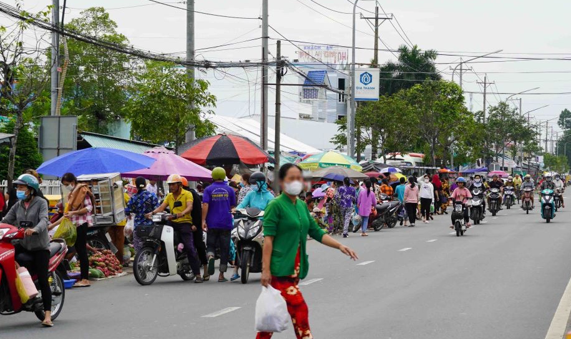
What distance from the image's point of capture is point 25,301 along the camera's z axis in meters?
9.21

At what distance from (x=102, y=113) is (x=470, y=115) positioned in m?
24.5

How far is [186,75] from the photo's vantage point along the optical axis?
28.4m

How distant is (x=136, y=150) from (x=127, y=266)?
16.4 meters

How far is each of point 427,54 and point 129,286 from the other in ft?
183

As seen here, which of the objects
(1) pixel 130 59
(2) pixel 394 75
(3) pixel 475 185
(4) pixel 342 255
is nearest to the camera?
(4) pixel 342 255

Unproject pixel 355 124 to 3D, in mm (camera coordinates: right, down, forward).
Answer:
(4569, -2936, 55137)

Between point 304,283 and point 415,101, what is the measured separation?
143ft

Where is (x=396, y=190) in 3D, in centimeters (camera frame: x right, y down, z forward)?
(415, 77, 3145)

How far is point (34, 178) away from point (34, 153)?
21026 mm

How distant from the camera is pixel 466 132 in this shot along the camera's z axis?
55.9 meters

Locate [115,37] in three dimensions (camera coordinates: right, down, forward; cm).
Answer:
(-1063, -825, 5267)

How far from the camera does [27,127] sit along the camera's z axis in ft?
101

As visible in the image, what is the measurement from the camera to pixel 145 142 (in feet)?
111

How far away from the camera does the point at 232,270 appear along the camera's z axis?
52.8ft

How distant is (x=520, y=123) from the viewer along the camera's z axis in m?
79.6

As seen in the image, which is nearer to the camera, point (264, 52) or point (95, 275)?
point (95, 275)

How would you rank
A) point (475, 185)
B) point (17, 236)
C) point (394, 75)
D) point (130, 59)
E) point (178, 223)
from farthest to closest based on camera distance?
point (394, 75) > point (130, 59) > point (475, 185) > point (178, 223) > point (17, 236)

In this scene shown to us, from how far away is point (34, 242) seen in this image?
936 cm

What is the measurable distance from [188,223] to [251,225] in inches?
43.9

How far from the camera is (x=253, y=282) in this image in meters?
13.6

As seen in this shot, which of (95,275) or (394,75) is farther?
(394,75)
